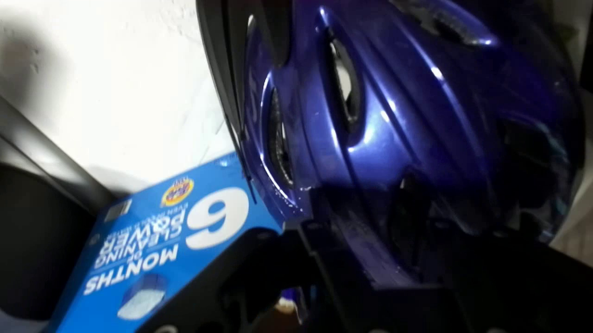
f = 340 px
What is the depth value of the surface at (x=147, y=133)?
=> Somewhere near 45 cm.
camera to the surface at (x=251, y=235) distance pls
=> About 12 cm.
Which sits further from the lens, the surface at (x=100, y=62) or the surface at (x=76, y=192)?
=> The surface at (x=76, y=192) is deeper.
